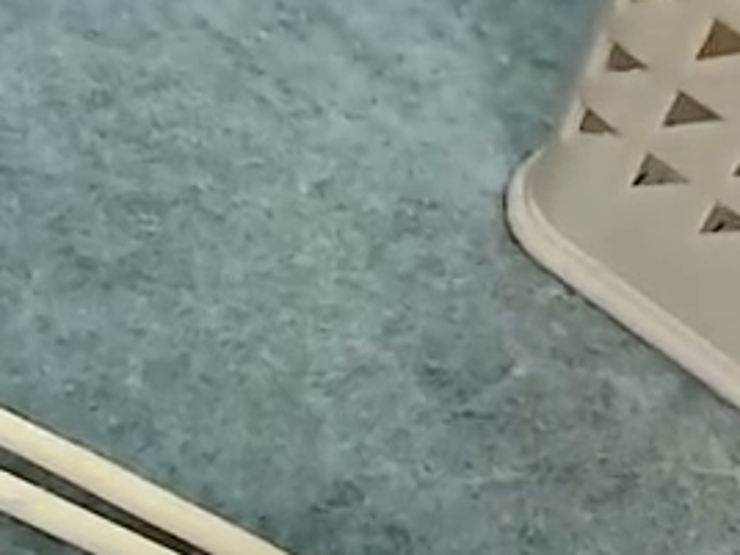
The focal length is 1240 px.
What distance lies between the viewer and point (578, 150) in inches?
9.29

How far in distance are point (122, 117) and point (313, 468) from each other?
0.085 meters

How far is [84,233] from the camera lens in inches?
9.23

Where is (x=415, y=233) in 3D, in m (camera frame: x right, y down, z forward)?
(0.009, -0.009, 0.252)

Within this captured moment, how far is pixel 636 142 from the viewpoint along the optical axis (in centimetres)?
22.5

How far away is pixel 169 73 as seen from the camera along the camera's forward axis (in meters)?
0.266

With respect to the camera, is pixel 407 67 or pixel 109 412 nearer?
pixel 109 412

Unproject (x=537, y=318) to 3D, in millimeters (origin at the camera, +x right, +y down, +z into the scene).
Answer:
(33, 8, 244)

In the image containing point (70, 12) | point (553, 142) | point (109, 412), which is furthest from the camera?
point (70, 12)

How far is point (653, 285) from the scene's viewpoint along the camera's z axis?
0.791 ft

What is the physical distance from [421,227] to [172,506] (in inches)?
3.24

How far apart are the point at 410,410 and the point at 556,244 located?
5.1 centimetres

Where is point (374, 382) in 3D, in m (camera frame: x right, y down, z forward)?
(0.001, 0.019, 0.226)

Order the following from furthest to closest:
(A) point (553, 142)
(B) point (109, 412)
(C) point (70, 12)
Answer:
(C) point (70, 12) > (A) point (553, 142) > (B) point (109, 412)

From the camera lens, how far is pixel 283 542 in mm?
202

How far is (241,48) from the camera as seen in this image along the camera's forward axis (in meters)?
0.275

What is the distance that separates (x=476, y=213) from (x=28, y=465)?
0.104 meters

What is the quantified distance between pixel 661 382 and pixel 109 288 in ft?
0.345

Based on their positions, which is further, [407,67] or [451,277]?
[407,67]

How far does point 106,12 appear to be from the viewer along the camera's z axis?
0.273 metres

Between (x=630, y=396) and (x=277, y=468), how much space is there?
0.071 m

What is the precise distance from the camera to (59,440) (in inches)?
7.98
